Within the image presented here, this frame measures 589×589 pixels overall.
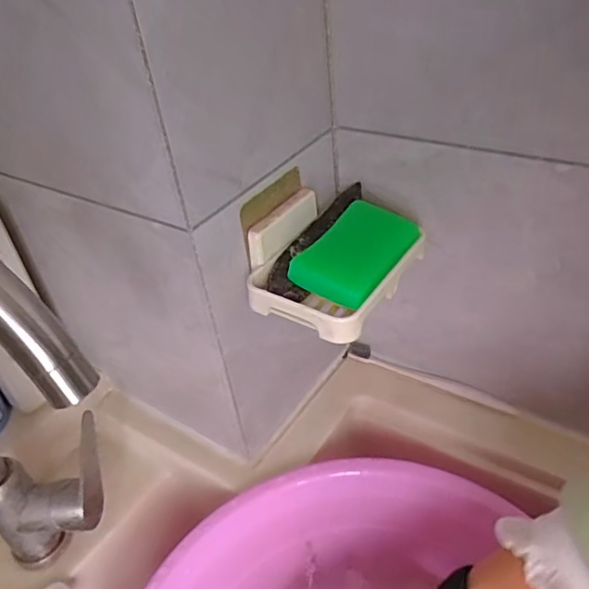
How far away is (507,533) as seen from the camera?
0.334 meters

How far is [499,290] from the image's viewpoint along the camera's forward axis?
1.493ft

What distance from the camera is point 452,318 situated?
49.6cm

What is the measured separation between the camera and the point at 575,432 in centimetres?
48.8

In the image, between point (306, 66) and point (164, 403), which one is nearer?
point (306, 66)

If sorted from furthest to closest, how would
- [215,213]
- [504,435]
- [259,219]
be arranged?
[504,435]
[259,219]
[215,213]

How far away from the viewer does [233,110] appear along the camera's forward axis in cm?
35.4

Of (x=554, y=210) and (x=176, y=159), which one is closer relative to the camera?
(x=176, y=159)

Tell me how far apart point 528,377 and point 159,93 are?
1.228 ft

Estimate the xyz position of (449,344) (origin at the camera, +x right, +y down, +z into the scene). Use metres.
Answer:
(0.144, 0.047, 0.516)

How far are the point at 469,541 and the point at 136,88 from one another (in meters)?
0.421

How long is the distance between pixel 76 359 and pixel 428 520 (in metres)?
0.359

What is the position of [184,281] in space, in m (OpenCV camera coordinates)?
(-0.076, -0.009, 0.387)

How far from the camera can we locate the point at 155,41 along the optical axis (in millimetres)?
288

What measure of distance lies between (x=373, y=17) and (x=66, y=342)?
0.287 meters

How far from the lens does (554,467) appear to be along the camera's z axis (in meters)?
0.467

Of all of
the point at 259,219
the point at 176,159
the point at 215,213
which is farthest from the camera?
the point at 259,219

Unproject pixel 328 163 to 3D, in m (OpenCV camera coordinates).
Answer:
(0.029, -0.111, 0.471)

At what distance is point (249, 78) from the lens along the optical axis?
0.358 meters

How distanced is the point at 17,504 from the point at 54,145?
278mm

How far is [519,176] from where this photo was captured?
0.393 meters

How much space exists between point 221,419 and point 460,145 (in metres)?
0.293
